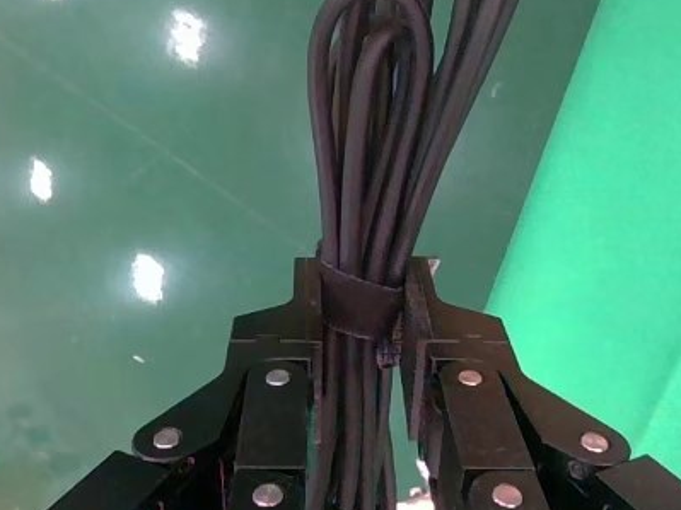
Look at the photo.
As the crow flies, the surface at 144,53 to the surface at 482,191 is 16in.
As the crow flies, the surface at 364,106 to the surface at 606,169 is 9in.
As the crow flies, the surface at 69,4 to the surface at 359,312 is 27in.
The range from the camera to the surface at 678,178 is 12in.
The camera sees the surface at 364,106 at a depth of 6in.
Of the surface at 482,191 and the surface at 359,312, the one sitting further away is the surface at 482,191.
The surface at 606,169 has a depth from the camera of 13in.
